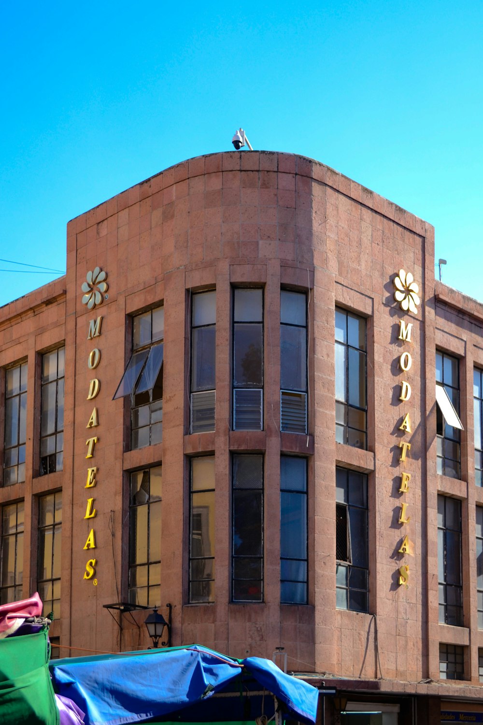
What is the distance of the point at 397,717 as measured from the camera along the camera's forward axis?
2380 centimetres

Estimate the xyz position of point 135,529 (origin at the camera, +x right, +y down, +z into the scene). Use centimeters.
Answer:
(-244, 385, 2412)

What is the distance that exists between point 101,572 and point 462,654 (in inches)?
377

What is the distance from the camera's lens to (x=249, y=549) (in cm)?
2220

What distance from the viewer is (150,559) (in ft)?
76.8

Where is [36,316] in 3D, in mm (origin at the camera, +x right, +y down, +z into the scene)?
(-5663, -1277, 28969)

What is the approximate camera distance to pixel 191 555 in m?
22.6

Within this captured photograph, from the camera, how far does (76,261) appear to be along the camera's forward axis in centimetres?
2747

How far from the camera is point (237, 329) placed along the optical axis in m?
23.5

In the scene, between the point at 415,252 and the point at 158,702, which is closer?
the point at 158,702

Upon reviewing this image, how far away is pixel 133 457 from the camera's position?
24.2 metres

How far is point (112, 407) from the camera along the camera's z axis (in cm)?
2514

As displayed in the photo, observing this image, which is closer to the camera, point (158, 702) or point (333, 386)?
point (158, 702)

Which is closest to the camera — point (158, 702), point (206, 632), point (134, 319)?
point (158, 702)

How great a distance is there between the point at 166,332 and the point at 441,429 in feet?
27.2

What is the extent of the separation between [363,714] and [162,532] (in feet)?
19.2

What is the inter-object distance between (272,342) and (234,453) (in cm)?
256

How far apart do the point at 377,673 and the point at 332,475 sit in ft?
14.9

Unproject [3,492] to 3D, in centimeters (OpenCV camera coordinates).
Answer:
(-656, 358, 2881)

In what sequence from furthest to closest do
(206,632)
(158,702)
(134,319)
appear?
(134,319), (206,632), (158,702)

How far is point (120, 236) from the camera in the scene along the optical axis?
26109mm

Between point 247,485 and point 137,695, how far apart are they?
36.3 ft
